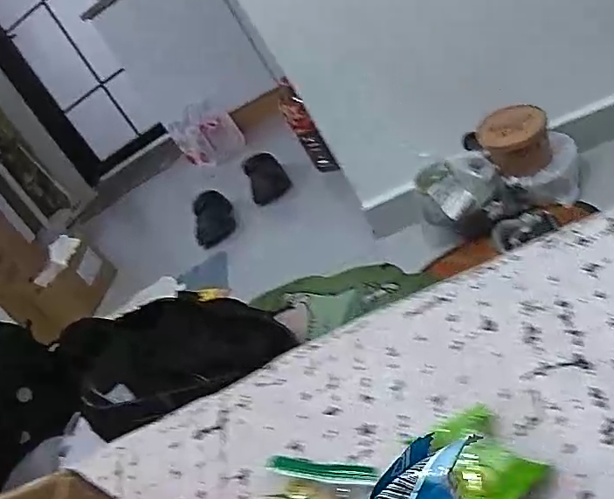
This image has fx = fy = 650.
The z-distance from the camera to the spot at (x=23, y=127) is 3.09 m.
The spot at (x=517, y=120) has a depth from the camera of 1.17 m.
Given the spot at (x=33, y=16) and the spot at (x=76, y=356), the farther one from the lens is the spot at (x=33, y=16).
